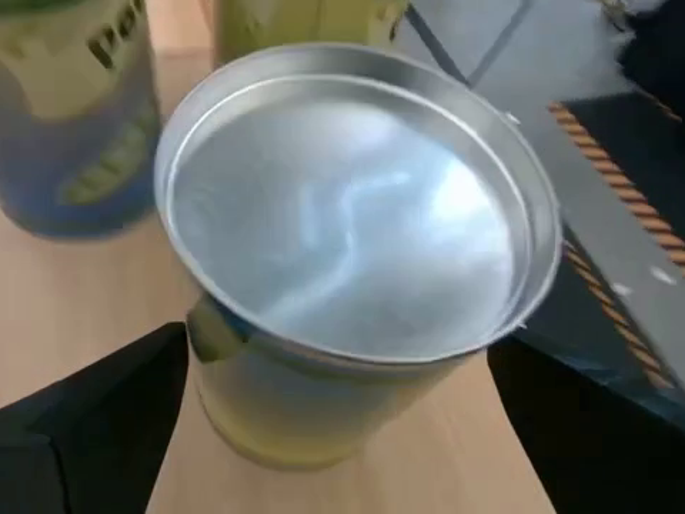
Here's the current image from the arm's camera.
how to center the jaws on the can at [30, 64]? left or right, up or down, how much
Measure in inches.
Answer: Correction is 2.9 in left and 2.4 in up.
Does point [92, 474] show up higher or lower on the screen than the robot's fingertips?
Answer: In the photo, point [92, 474] appears lower than the robot's fingertips.
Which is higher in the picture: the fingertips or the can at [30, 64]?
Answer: The can at [30, 64] is higher in the picture.
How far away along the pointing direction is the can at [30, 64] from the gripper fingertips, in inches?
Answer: It's 0.8 in.
